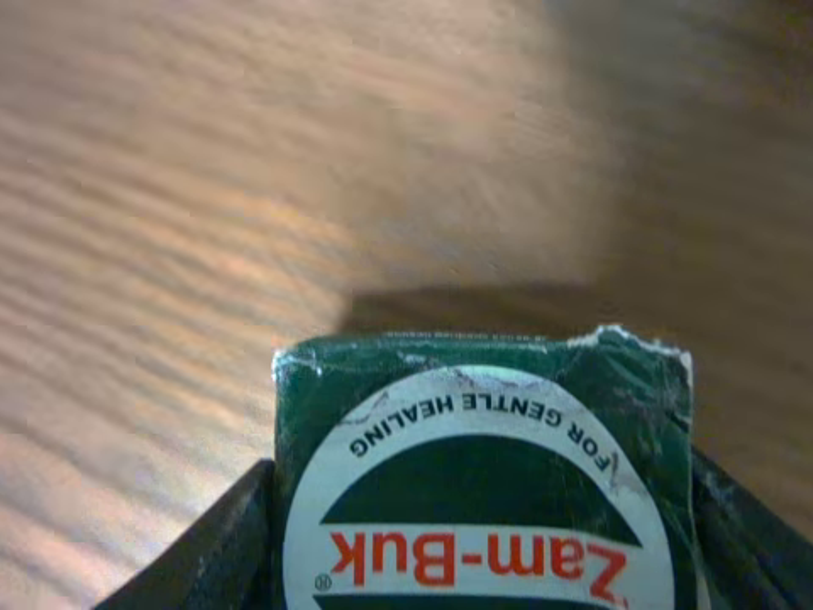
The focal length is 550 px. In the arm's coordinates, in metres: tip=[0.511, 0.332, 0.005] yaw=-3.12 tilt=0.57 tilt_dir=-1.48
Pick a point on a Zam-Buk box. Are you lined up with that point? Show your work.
Zam-Buk box: at (486, 492)
Going straight down, the gripper lands at: (454, 504)
Gap right in the image ≈ 0.005 m
Gap up in the image ≈ 0.008 m
Image right, in the arm's axes = (cos(yaw), sin(yaw)) = (cos(-3.12), sin(-3.12)) = (-1.000, -0.022)
Image up, in the arm's axes = (-sin(yaw), cos(yaw)) = (0.022, -1.000)
Move = gap right × image right + gap up × image up = 0.005 × (-1.000, -0.022) + 0.008 × (0.022, -1.000) = (-0.005, -0.008) m
New position = tip + move = (0.511, 0.332) + (-0.005, -0.008) = (0.506, 0.324) m
Length of the move = √((-0.005)² + (-0.008)²) = 0.009 m
Lined up (within 0.02 m)? 0.009 < 0.02, so yes
